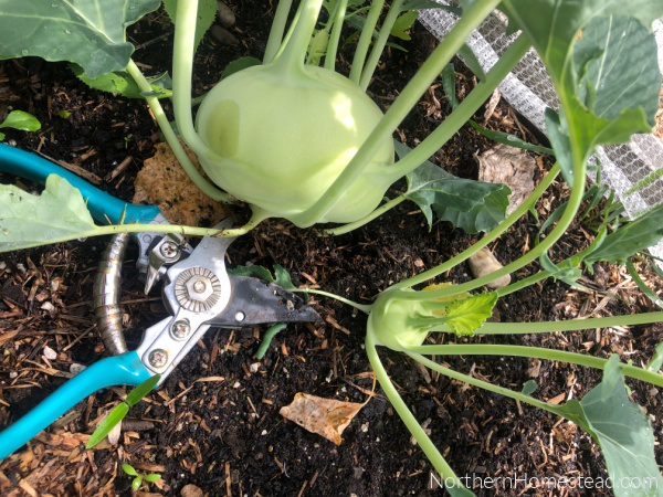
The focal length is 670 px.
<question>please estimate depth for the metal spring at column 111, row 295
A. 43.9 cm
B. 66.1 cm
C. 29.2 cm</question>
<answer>C.</answer>
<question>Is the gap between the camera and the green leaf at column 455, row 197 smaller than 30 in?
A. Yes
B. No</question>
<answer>A.</answer>
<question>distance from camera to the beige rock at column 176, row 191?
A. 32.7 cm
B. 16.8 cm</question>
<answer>A.</answer>
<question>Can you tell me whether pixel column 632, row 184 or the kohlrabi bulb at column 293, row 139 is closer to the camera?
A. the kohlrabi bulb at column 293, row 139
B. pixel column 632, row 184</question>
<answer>A.</answer>
